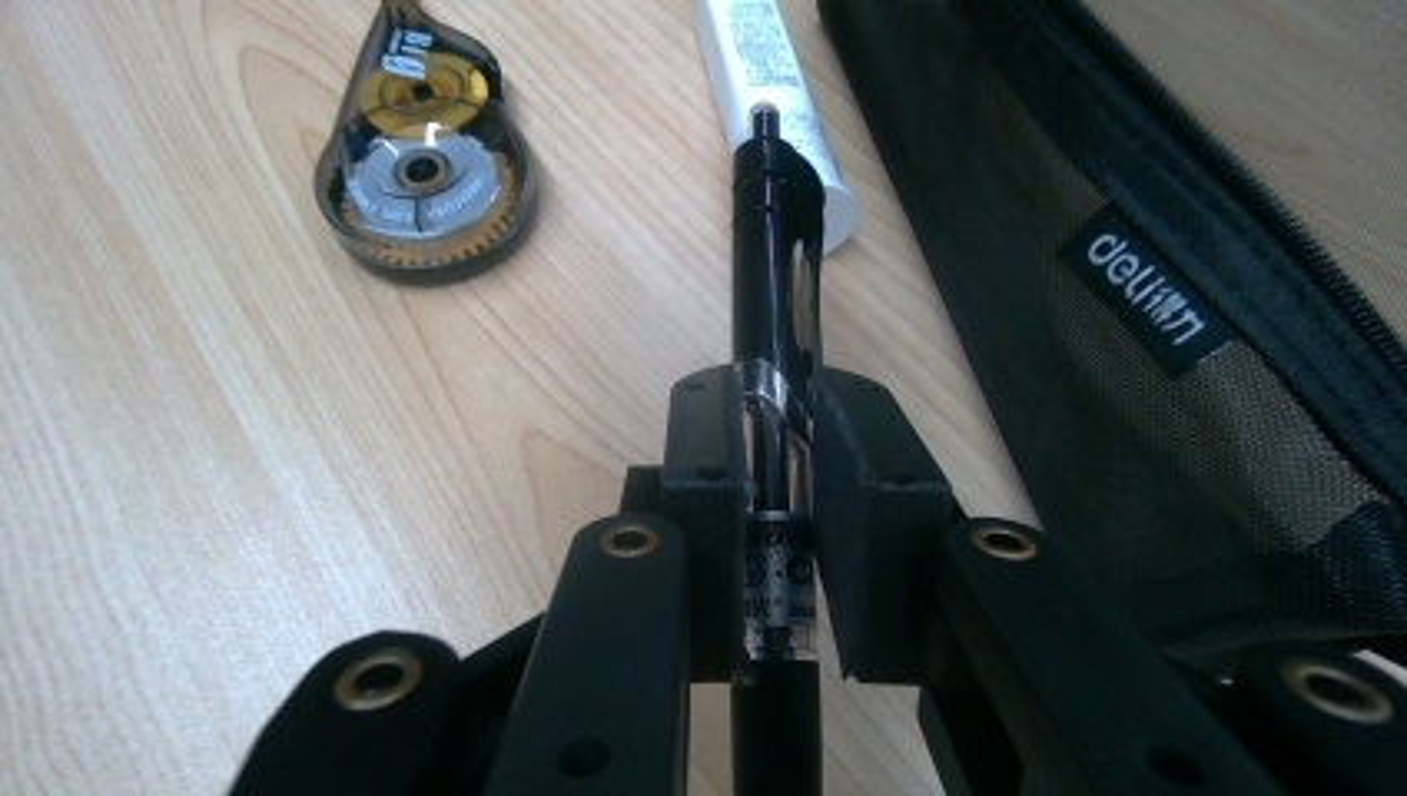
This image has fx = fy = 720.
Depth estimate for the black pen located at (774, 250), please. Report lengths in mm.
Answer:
110 mm
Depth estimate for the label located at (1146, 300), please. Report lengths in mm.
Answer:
97 mm
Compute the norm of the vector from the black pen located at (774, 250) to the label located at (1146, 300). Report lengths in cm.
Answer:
5.2 cm
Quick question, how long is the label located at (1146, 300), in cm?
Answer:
2.3 cm
